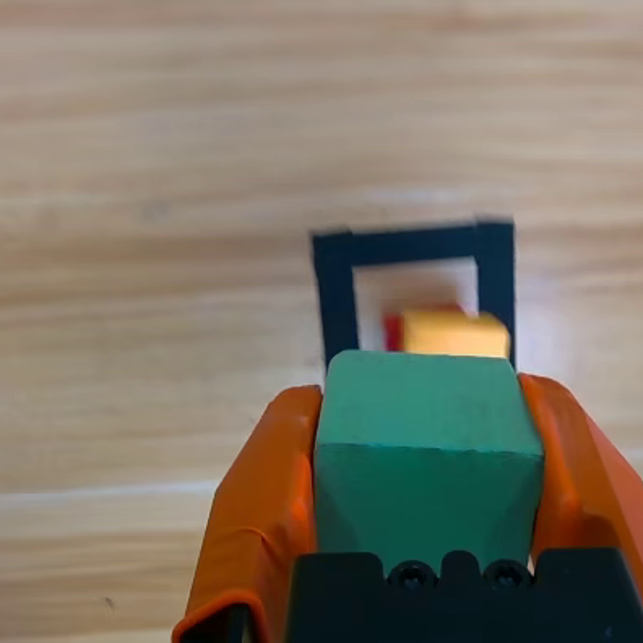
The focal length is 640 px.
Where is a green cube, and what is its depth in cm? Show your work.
Location: (426, 452)
Endpoints: (316, 458), (541, 468)
Apparent size = √((541 − 316)² + (468 − 458)²) = 225 px
Real size ≈ 4.0 cm
Distance from the camera = focal length × real size ÷ apparent size = 640 × 4.0 ÷ 225 = 11.4 cm
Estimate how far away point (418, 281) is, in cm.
33.5
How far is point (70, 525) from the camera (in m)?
0.360
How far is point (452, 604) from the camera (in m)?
0.073
